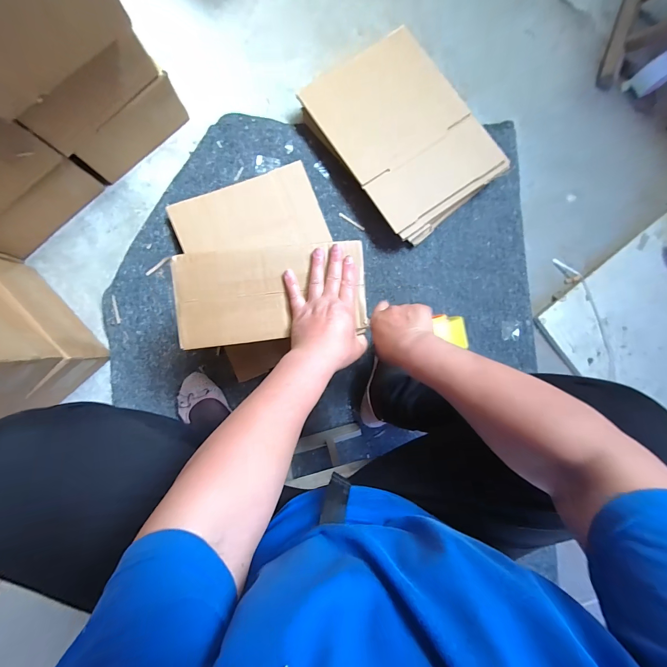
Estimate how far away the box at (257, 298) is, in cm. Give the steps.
Opposite edges: (175, 303), (364, 288)
Actual size ≈ 26.0 cm
Size in the image = sqrt((364 - 175)^2 + (303 - 288)^2) = 190 px
Focal length ≈ 310 px
Depth = focal length * actual size / size in the image = 310 * 26.0 / 190 = 42.4 cm
